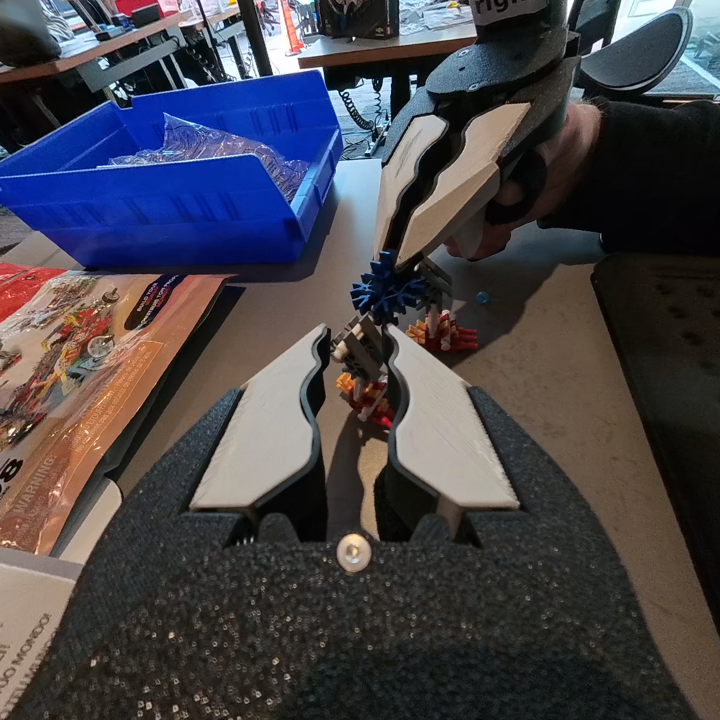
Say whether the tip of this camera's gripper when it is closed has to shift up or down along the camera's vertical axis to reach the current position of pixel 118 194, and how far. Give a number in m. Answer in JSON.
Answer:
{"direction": "up", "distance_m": 0.126}

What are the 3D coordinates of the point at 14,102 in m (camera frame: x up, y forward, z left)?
(1.360, 1.596, 1.824)

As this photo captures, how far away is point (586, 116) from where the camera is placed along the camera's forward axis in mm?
192

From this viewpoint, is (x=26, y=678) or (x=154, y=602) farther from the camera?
(x=26, y=678)

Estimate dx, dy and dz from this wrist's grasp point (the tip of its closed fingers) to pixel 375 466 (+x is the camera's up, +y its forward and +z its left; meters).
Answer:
(-0.079, 0.029, -0.009)

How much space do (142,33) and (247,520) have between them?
2.656m

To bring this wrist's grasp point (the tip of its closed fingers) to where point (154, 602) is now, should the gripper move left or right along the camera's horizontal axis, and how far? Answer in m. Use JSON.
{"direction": "left", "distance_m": 0.031}

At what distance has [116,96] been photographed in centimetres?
208.3

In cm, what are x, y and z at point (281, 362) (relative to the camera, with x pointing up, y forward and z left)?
(-0.1, 10.6, 2.8)

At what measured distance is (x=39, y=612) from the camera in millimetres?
72

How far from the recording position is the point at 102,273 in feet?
1.085

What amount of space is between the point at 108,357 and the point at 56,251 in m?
0.279

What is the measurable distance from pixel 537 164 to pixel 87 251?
0.423m

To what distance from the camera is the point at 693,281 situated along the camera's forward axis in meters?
0.204

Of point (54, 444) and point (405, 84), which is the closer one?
point (54, 444)

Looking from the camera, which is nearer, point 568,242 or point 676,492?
point 676,492

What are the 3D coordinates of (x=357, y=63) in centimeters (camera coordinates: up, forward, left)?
(113.0, 115.3, 1.1)

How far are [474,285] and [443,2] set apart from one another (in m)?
1.764

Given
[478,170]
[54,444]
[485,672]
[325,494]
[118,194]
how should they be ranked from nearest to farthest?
1. [485,672]
2. [478,170]
3. [325,494]
4. [54,444]
5. [118,194]

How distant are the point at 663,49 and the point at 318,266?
14.09 inches

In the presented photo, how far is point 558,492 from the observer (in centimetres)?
6.5

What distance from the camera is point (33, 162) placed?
30.8cm

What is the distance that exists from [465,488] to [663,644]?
0.481ft

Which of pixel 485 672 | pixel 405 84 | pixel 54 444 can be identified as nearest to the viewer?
pixel 485 672

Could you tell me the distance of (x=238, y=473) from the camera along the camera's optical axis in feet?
0.225

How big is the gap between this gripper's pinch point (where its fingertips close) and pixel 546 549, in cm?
11.4

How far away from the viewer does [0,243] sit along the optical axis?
2027 millimetres
